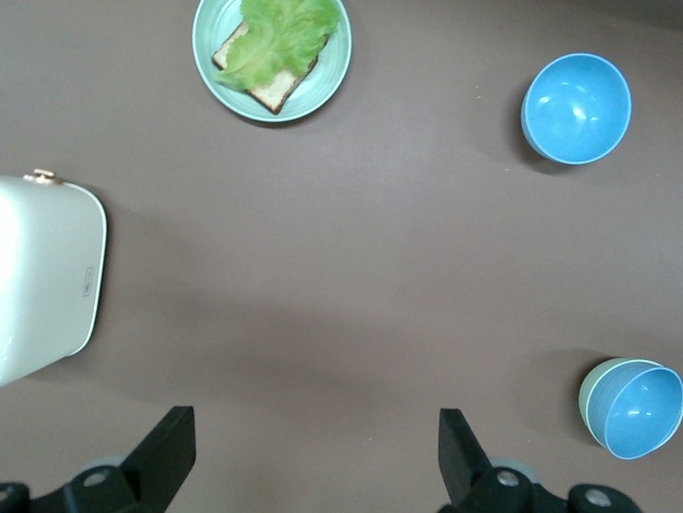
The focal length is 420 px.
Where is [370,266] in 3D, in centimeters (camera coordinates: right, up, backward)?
(3.6, -0.8, -57.7)

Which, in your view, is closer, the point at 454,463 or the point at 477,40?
the point at 454,463

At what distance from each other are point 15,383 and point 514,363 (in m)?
0.715

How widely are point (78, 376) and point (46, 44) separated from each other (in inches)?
17.71

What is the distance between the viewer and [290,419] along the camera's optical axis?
0.597m

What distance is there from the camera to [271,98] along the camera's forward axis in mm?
534

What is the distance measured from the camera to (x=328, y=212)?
1.862ft

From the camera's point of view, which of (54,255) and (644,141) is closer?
(54,255)

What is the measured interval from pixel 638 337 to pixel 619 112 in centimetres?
32.1

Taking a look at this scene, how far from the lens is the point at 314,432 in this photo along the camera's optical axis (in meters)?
0.600

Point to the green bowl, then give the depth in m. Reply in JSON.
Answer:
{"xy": [585, 397], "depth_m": 0.566}

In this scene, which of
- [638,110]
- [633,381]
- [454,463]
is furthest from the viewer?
[638,110]

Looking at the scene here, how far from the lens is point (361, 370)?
1.942ft

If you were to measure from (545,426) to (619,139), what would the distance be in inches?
16.36

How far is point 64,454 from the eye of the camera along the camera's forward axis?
59.5 centimetres

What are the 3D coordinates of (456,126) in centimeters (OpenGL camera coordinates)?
(15.2, 18.3, -56.3)

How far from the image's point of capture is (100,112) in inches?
21.55

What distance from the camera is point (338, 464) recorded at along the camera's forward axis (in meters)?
0.606
